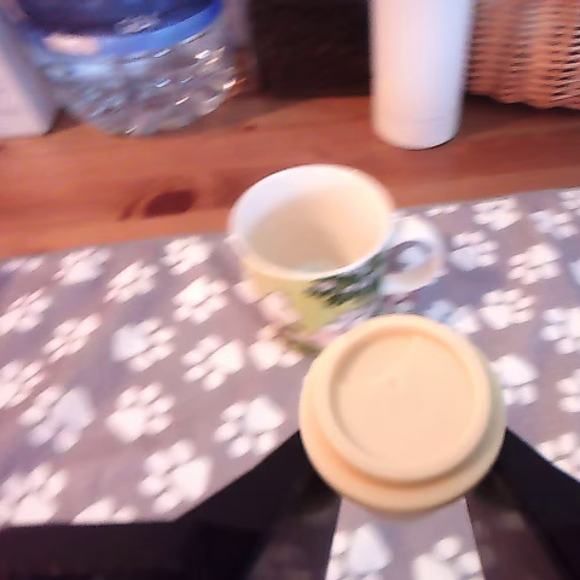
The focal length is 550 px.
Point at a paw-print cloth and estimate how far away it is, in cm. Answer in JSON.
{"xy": [144, 386], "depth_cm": 30.4}
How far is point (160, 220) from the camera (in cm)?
39.0
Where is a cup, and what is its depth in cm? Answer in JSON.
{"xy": [315, 230], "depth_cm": 33.4}
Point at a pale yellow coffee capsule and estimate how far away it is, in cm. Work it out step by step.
Location: (404, 422)
Edges: (310, 460), (489, 371)
Apparent span = √((489 - 310)² + (460 - 371)²) = 200 px
Physical span ≈ 3.1 cm
Depth = focal length · physical span / apparent span = 550 · 3.1 / 200 = 8.5 cm
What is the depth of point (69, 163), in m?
0.431
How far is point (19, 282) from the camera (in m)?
0.350
